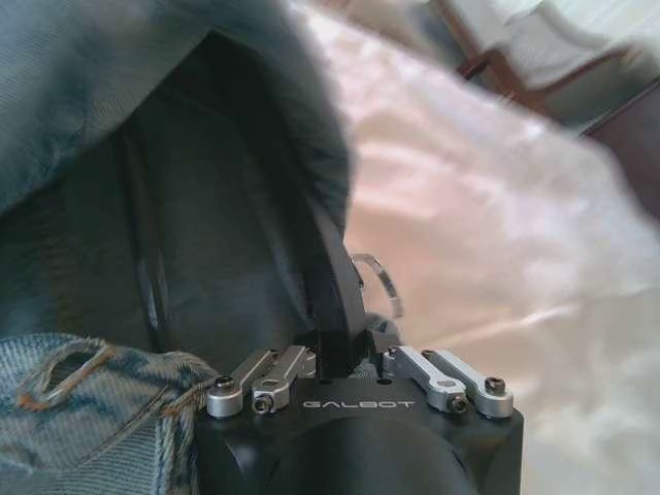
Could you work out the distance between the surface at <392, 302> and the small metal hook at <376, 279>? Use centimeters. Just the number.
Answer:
2.5
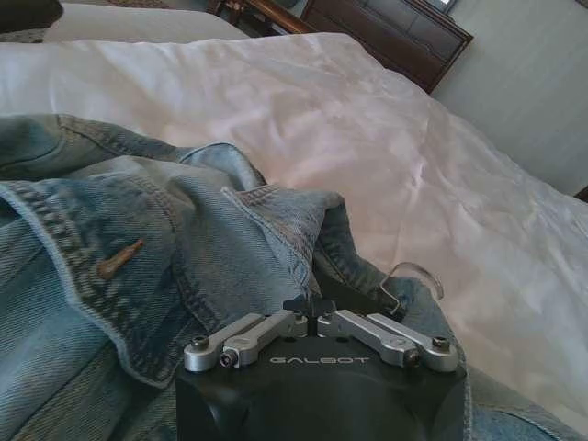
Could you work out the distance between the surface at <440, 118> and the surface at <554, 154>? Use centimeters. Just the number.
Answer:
243.6
